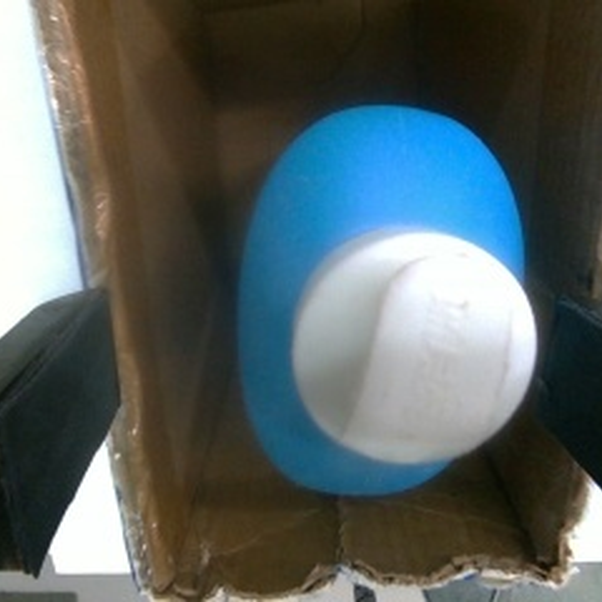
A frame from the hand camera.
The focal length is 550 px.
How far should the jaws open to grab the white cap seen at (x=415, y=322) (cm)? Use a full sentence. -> A grasp on the white cap seen at (x=415, y=322) requires a jaw opening of about 3.0 centimetres.
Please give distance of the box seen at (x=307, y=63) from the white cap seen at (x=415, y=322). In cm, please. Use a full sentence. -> Measured point to point, the box seen at (x=307, y=63) and the white cap seen at (x=415, y=322) are 20.7 centimetres apart.
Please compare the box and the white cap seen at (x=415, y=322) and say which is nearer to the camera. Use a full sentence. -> Looking at the box and the white cap seen at (x=415, y=322), the camera sits closer to the white cap.
